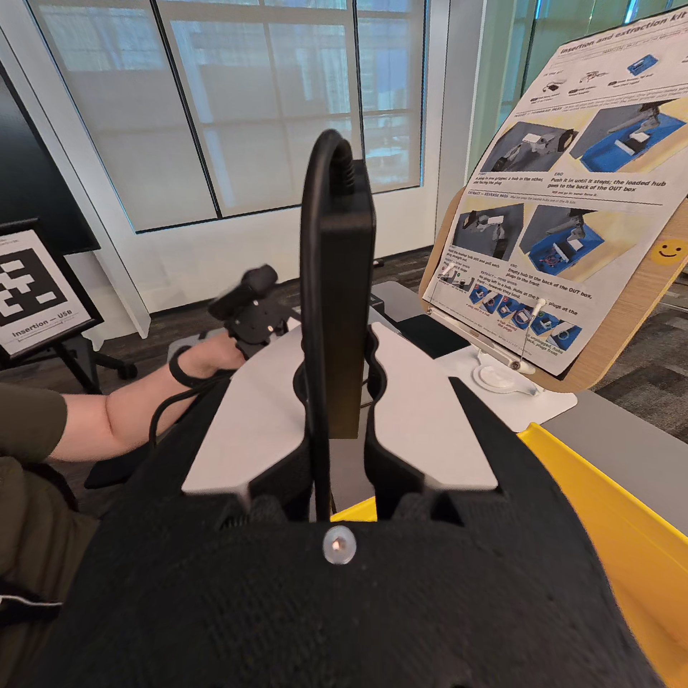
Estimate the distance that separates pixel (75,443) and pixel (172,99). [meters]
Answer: 2.873 meters
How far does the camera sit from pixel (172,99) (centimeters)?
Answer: 222.2 centimeters
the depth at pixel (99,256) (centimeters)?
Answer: 206.6 centimeters
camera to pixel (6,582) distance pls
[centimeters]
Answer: 30.6 centimeters
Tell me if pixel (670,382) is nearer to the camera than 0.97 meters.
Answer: no
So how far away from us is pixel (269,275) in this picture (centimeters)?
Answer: 32.6 centimeters
